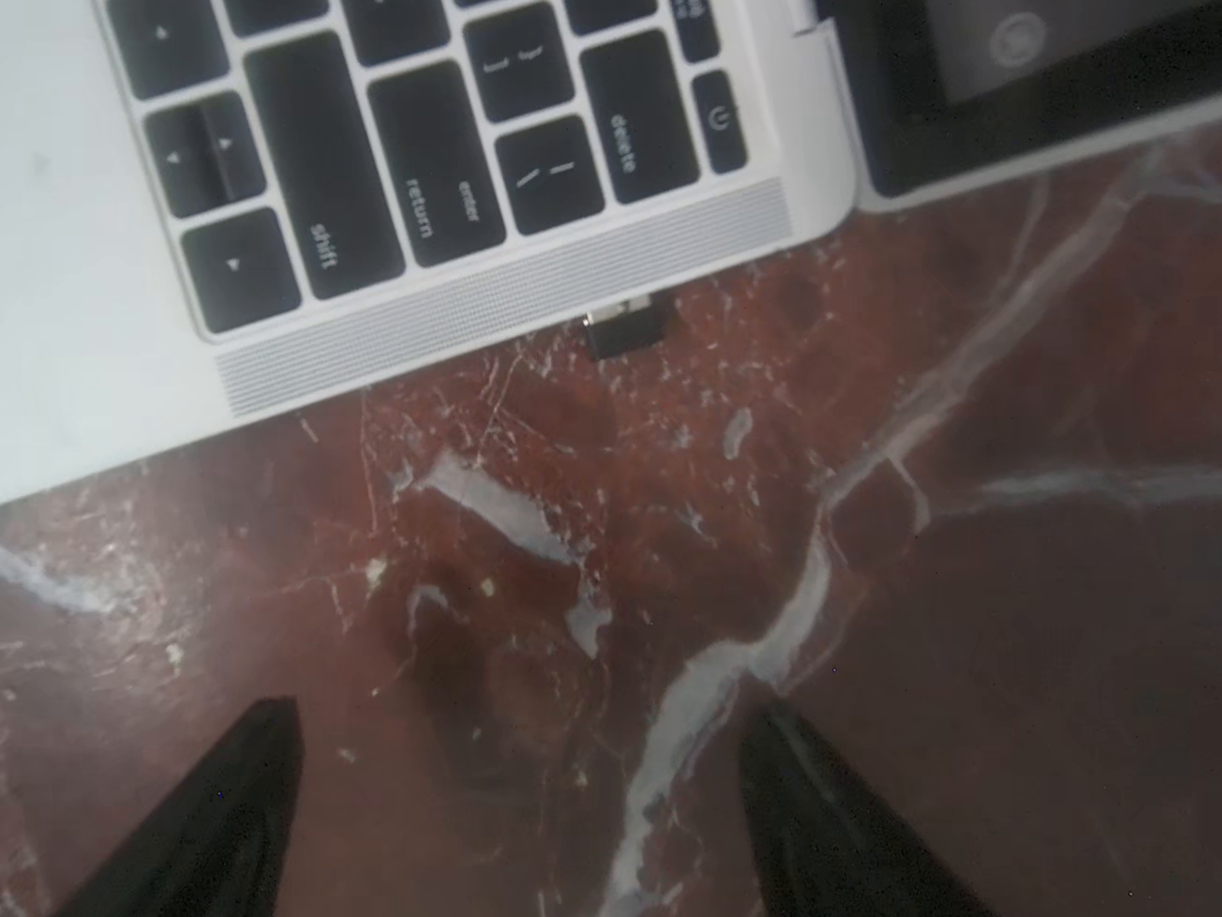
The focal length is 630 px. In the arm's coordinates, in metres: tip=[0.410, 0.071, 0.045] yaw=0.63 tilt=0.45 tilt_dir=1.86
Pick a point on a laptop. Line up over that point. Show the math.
Laptop: at (135, 127)
Where the gripper would land: (495, 634)
Offset right in the picture ≈ -0.063 m
Offset up in the picture ≈ 0.088 m
Picture right, in the arm's axes = (cos(yaw), sin(yaw)) = (cos(0.63), sin(0.63)) = (0.808, 0.589)
Picture up, in the arm's axes = (-sin(yaw), cos(yaw)) = (-0.589, 0.808)
Move = offset right × picture right + offset up × picture up = -0.063 × (0.808, 0.589) + 0.088 × (-0.589, 0.808) = (-0.103, 0.034) m
Goal = tip + move = (0.410, 0.071) + (-0.103, 0.034) = (0.307, 0.105) m
Distance to move = √((-0.103)² + 0.034²) = 0.108 m
Lined up before moving (within 0.02 m)? 0.108 ≥ 0.02, so no
